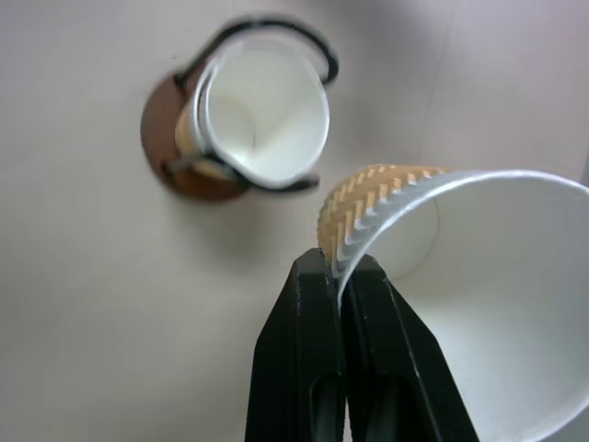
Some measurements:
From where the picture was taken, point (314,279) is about 7 cm away.
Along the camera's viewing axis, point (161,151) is 26 cm out.
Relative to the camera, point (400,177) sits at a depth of 9 cm.
